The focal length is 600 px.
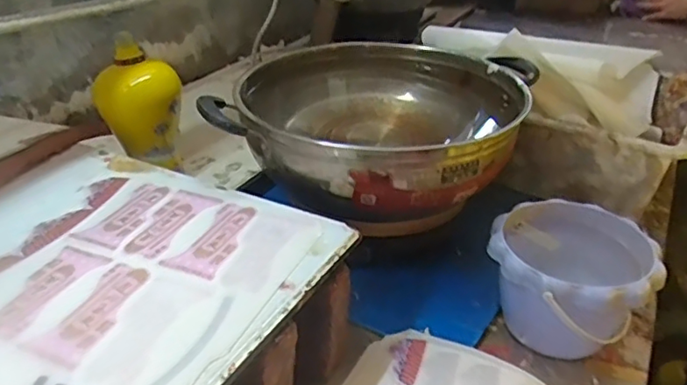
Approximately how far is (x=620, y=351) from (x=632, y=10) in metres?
1.845

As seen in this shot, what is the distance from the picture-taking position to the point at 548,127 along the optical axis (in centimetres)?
79.4

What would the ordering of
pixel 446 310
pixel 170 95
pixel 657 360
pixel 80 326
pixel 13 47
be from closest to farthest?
pixel 80 326 < pixel 446 310 < pixel 170 95 < pixel 13 47 < pixel 657 360

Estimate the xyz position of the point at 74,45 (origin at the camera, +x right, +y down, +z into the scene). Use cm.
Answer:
(-45.2, -24.6, 100.1)

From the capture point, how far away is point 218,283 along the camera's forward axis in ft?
1.635

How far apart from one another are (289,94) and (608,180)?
0.460 meters

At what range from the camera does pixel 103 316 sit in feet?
1.529

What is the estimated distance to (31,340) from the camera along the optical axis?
1.453ft

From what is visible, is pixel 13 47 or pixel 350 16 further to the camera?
pixel 350 16

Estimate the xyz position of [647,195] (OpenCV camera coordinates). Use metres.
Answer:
(0.412, 0.004, 0.810)

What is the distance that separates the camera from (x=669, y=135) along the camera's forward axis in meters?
1.058

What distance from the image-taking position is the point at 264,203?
0.607 meters

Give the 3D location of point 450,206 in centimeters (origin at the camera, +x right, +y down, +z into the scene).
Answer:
(11.7, 1.6, 64.9)

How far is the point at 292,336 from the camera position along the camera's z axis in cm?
48.5

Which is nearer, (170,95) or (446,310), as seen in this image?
(446,310)

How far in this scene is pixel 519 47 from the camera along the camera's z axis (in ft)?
2.623

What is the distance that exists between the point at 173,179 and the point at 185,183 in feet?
0.053

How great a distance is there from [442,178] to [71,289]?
0.353 metres

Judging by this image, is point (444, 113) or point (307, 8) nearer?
point (444, 113)

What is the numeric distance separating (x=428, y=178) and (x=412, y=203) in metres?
0.032

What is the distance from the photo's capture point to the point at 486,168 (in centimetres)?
62.3

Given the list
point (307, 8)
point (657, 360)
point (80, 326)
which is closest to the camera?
point (80, 326)

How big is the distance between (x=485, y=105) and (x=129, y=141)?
0.460m
